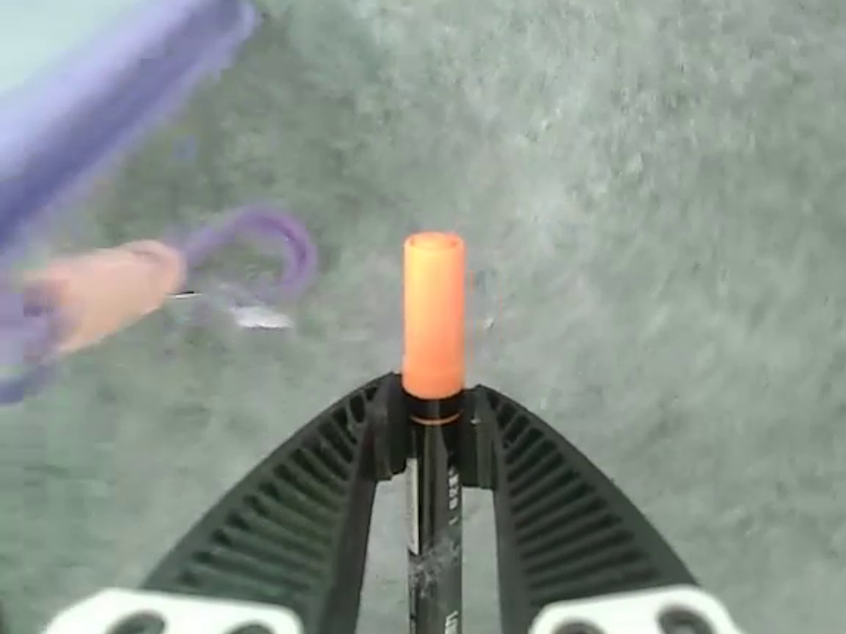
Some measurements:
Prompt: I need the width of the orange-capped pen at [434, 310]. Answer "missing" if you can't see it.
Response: ~1.2 centimeters

